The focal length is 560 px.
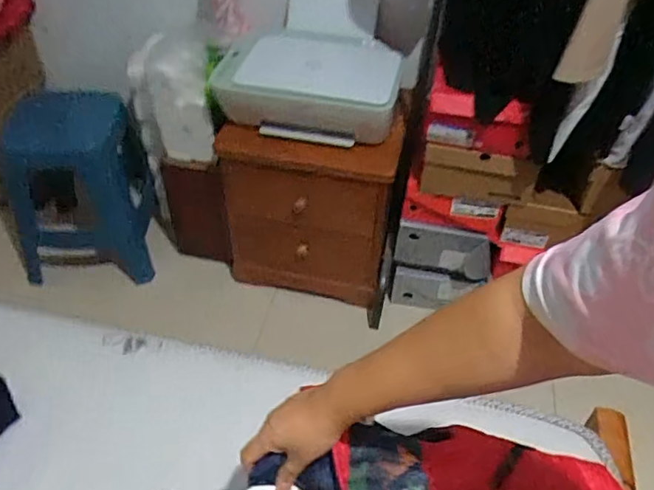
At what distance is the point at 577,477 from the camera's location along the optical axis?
2.383 ft

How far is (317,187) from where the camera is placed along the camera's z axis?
4.287 ft

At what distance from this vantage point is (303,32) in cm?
135.0

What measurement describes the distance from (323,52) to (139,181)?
760 millimetres

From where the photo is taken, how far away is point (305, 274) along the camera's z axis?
5.047ft

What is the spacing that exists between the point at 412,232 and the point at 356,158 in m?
0.246

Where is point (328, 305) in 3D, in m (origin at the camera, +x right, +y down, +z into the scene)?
(0.003, 0.171, 1.584)

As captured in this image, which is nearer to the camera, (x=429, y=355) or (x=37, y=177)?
(x=429, y=355)

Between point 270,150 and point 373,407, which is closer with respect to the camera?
point 373,407

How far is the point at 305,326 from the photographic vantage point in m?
1.600

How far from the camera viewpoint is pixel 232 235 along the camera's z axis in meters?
1.476

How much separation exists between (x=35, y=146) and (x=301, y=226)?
831mm

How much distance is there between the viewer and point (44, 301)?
1.700m

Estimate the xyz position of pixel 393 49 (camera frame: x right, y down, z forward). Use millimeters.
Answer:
(154, -457, 1312)

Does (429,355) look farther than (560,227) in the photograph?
No

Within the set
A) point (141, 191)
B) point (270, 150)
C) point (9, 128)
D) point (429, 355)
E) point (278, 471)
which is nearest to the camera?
point (429, 355)

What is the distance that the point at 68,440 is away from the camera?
82.6 cm

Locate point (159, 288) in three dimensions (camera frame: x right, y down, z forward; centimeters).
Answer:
(-50.7, 13.1, 171.4)

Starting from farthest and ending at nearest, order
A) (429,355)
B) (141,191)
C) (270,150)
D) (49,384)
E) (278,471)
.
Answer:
(141,191) → (270,150) → (49,384) → (278,471) → (429,355)

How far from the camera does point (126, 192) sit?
177.0cm

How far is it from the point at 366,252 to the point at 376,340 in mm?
279

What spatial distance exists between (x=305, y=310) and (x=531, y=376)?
1.155 m

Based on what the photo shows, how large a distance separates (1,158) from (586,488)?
1679 millimetres
